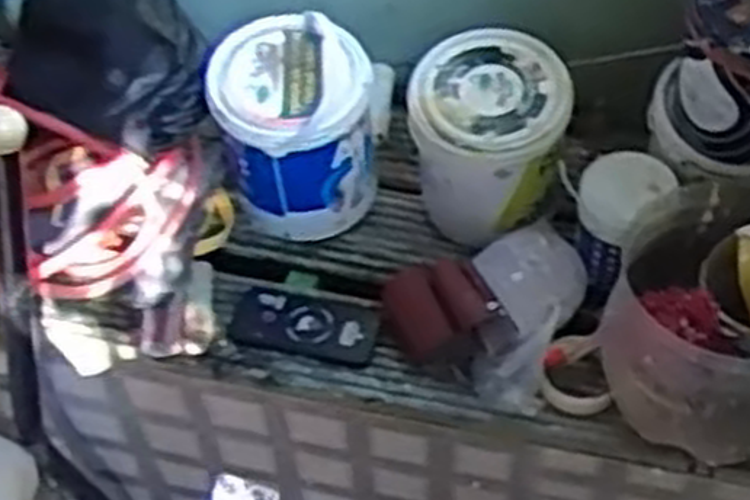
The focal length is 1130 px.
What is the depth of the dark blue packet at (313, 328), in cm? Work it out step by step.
Edges: (233, 311), (378, 340)
True span ≈ 17.3 cm
Span in the image = sqrt((378 - 233)^2 + (340 - 311)^2) = 148 px
Distance = focal length * true span / span in the image = 1130 * 17.3 / 148 = 132.1 cm
